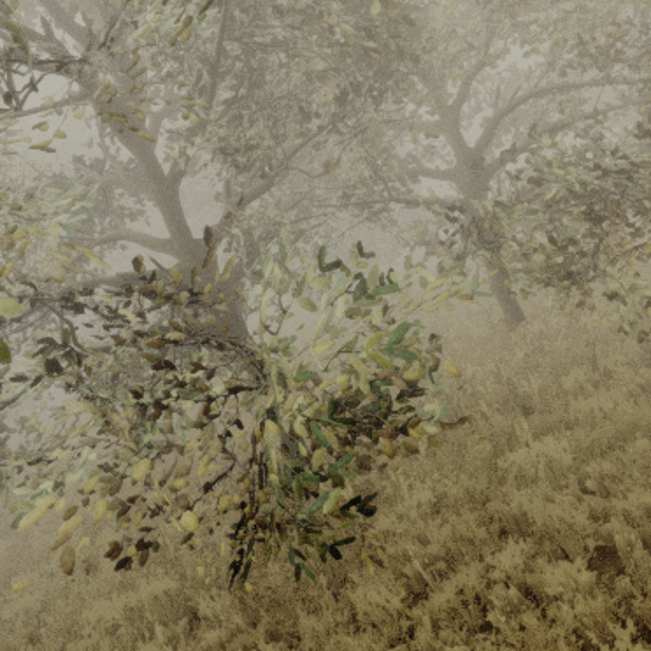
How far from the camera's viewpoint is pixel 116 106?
848 cm

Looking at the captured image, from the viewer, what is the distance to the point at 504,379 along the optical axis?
969 cm

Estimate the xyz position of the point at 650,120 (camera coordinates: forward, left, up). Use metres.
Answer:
(6.25, -3.63, 2.32)

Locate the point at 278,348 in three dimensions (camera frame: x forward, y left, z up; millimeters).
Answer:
(5014, 428, -184)

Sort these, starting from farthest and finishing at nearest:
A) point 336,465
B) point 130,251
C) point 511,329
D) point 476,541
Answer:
point 130,251 → point 511,329 → point 476,541 → point 336,465

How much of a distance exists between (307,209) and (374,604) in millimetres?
9959

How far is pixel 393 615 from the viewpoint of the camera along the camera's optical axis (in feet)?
17.7

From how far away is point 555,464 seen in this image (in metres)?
6.69

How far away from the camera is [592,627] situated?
451 centimetres

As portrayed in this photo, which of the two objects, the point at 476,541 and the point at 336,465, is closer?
the point at 336,465

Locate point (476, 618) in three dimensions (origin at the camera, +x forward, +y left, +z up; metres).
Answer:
(5.37, -1.36, -2.64)

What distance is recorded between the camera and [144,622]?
7.39 m

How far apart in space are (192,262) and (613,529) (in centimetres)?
693

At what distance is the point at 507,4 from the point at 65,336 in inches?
309

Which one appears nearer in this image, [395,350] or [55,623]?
[395,350]

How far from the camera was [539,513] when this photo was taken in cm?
563

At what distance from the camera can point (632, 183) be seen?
7.06m

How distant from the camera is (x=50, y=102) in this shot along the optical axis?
3.46m

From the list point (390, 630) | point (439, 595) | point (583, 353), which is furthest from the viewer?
point (583, 353)

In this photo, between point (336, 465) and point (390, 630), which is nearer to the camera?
point (336, 465)

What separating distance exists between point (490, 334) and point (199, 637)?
9.10 meters

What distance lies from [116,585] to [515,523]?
559 cm

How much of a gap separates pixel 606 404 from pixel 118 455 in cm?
588
